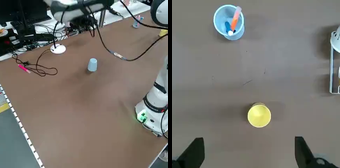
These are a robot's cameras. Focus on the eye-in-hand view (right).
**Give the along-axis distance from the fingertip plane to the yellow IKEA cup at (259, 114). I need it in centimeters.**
About 37 cm.

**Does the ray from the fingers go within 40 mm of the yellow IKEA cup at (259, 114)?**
No.

